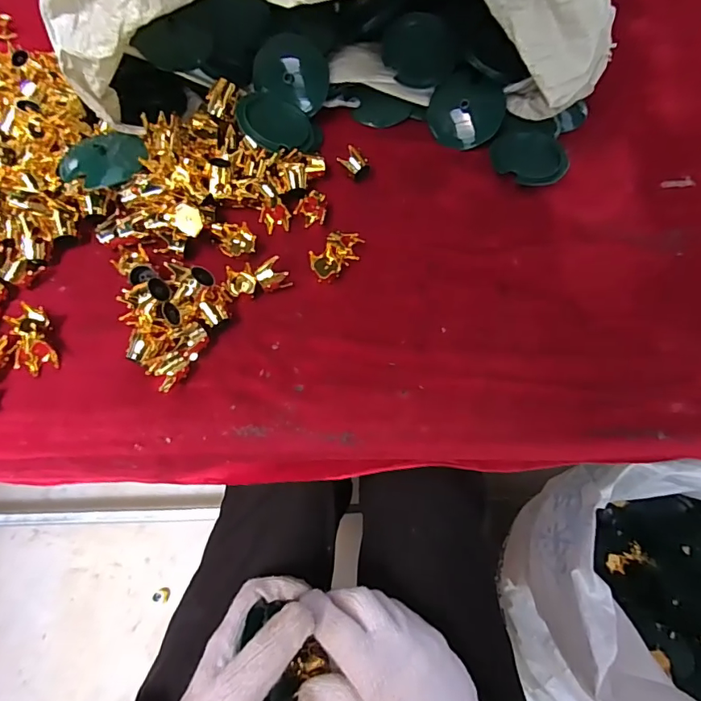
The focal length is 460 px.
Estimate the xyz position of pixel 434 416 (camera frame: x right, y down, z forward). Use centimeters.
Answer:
(6.5, 5.1, 35.8)

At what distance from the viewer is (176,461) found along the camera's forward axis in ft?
1.18

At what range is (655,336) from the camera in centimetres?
38.6

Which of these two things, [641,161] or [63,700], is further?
[63,700]

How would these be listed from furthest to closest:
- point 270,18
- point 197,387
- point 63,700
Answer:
1. point 63,700
2. point 270,18
3. point 197,387

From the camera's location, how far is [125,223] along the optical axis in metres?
0.41

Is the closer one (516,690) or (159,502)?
(516,690)

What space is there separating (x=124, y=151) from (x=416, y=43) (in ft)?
1.03

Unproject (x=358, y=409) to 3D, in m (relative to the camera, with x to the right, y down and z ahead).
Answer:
(0.006, 0.046, 0.356)

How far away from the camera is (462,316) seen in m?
0.39

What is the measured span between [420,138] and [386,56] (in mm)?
86

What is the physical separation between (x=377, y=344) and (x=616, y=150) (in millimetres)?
337

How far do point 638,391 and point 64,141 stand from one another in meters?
0.56

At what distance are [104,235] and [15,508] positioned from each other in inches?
36.81

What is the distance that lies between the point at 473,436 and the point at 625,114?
39.8 cm

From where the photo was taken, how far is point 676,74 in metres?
0.52

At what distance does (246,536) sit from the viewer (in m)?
0.41

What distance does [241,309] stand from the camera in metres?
0.39

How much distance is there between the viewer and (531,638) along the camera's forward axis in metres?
0.69

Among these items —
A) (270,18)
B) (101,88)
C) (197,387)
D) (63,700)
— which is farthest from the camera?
(63,700)

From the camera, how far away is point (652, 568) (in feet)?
2.09

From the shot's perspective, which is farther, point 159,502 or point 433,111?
point 159,502

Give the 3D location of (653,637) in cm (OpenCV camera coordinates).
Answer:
(42.1, 39.9, 63.9)
